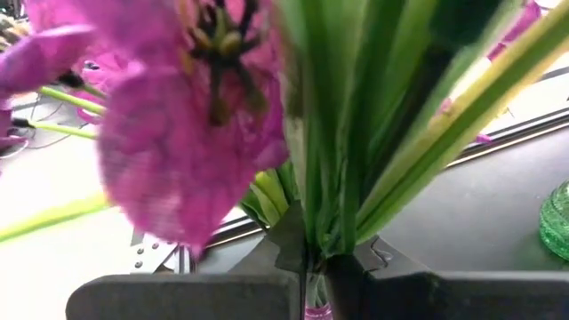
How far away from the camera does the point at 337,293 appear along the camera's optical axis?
0.075 m

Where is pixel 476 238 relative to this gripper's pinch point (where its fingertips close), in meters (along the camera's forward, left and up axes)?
(0.221, -0.210, -0.069)

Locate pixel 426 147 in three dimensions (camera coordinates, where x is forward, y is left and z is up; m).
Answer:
(0.073, -0.036, 0.004)

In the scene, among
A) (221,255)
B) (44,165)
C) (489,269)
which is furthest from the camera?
(44,165)

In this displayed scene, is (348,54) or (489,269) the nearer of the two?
(348,54)

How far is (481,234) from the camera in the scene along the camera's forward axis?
1.093 ft

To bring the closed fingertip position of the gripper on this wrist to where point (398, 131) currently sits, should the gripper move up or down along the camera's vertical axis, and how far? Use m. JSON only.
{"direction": "up", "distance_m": 0.027}

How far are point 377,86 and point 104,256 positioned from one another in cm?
47.6

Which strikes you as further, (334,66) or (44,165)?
(44,165)

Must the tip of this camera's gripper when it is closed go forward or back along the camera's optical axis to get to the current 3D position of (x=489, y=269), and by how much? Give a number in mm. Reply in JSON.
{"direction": "forward", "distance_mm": 192}

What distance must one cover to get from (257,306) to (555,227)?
1.202 feet

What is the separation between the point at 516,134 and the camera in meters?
0.428

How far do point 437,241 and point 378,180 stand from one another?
12.45 inches

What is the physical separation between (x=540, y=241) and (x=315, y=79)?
38.4 centimetres

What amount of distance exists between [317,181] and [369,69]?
0.030 m

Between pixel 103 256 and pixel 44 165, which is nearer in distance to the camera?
pixel 103 256

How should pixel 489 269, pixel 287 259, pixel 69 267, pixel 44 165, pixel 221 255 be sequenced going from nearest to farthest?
pixel 287 259 < pixel 489 269 < pixel 221 255 < pixel 69 267 < pixel 44 165

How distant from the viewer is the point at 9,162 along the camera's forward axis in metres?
2.274

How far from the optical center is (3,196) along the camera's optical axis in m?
1.925

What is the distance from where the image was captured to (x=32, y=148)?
7.798 ft

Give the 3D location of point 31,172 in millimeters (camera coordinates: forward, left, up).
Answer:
(2091, 1877, -69)

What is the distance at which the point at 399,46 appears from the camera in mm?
63

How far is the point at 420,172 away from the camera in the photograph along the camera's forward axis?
7.5 centimetres

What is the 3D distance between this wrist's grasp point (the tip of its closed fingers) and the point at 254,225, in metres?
0.285

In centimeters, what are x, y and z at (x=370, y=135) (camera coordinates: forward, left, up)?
(7.1, -2.1, 0.7)

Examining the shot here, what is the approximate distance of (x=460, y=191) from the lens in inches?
15.08
